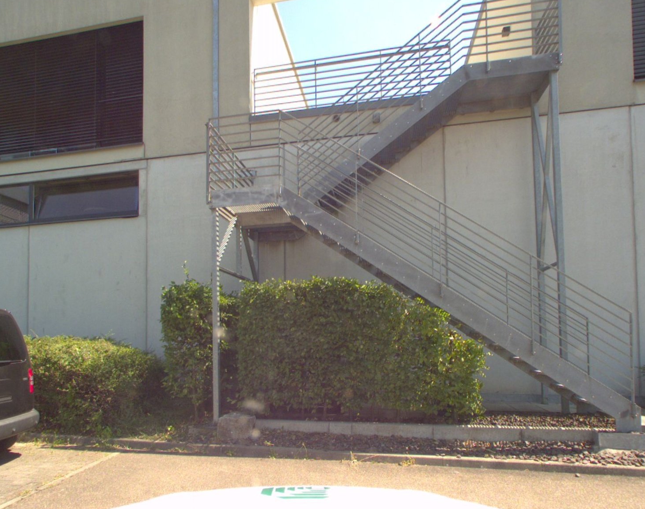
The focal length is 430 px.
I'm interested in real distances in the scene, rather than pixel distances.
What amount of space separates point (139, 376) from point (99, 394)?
0.74m

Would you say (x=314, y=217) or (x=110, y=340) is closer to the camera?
(x=314, y=217)

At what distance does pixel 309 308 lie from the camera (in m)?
5.61

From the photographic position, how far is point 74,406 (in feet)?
18.5

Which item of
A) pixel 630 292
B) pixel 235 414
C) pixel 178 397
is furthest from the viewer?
pixel 630 292

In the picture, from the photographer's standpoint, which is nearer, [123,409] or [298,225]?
[123,409]

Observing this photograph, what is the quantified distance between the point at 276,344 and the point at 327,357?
0.72 meters

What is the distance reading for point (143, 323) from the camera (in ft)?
27.5

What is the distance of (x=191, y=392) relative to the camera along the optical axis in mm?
5839

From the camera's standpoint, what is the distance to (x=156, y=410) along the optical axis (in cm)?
646

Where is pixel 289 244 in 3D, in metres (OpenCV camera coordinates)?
(-0.67, -0.18, 8.24)

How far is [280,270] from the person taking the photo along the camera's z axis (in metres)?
8.13

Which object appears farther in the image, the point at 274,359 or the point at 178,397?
the point at 178,397

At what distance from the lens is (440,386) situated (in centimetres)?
524

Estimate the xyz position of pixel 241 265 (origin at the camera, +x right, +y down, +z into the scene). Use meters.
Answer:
(-1.60, 0.21, 8.28)

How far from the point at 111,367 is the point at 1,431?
5.52ft

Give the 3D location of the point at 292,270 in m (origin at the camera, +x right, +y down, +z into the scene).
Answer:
(-0.60, 0.31, 8.16)

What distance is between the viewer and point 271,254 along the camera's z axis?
822 centimetres

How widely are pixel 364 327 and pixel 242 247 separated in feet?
9.14

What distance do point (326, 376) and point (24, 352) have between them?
149 inches

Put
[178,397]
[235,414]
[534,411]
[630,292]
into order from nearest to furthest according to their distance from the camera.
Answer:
1. [235,414]
2. [534,411]
3. [178,397]
4. [630,292]

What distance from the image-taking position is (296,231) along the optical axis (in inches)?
321

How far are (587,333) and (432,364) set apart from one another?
240 centimetres
